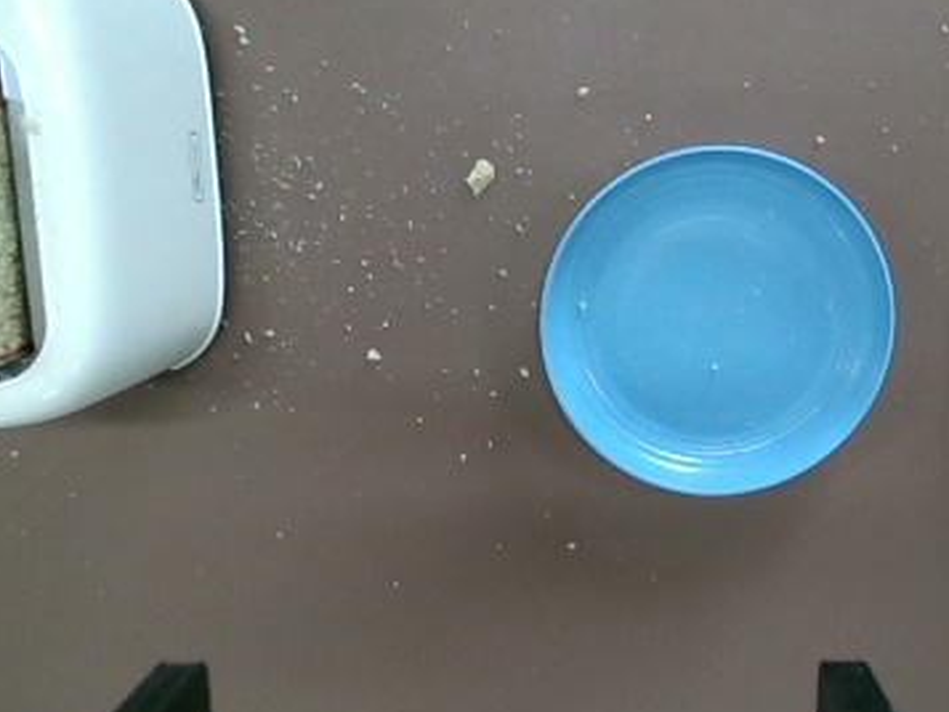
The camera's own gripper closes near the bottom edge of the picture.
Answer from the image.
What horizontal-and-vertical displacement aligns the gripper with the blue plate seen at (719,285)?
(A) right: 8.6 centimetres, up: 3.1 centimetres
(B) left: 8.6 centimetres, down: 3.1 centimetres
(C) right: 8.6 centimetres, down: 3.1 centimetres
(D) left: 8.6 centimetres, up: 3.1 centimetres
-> A
